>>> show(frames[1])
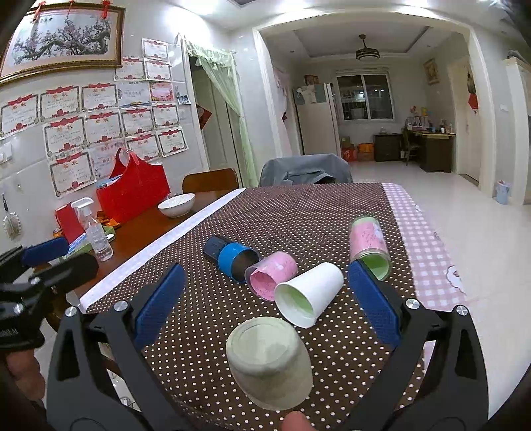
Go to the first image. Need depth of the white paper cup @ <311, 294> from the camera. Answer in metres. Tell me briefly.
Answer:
0.231 m.
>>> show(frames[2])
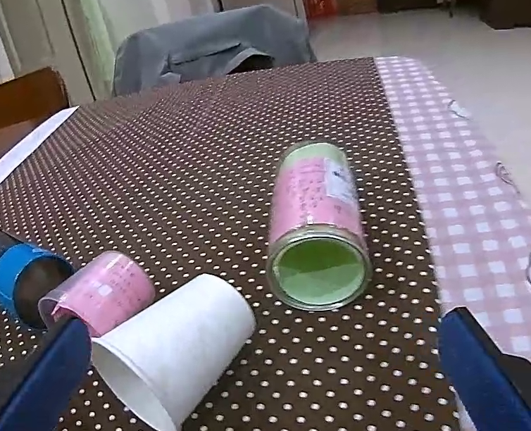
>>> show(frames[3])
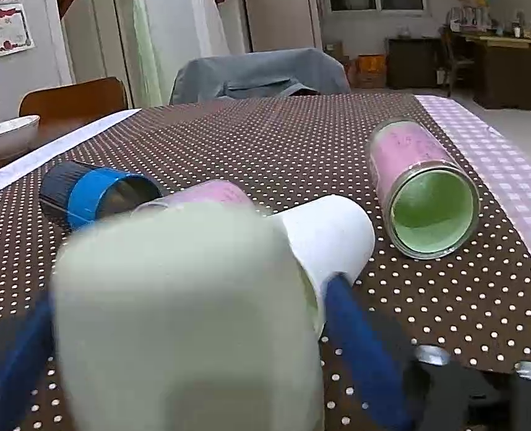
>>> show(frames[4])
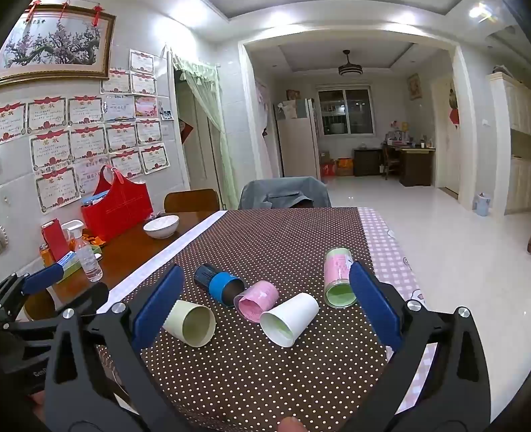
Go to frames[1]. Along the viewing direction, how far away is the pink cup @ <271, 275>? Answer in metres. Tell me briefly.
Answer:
0.288 m.
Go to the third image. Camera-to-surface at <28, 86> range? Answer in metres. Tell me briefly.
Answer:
Looks like 1.272 m.
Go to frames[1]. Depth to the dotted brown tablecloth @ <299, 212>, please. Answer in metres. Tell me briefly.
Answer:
Around 0.612 m.
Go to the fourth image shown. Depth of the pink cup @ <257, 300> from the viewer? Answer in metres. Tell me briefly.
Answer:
Somewhere near 0.345 m.
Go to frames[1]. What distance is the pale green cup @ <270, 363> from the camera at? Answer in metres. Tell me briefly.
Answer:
0.116 m, roughly.
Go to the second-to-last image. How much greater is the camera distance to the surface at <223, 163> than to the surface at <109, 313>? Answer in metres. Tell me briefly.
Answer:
My estimate is 0.381 m.
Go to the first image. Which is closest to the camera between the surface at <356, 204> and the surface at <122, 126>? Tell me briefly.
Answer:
The surface at <356, 204>, I think.
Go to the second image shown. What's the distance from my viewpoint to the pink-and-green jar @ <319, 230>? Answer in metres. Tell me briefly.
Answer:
Around 0.270 m.
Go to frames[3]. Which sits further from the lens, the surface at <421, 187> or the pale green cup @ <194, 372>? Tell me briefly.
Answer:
The surface at <421, 187> is more distant.
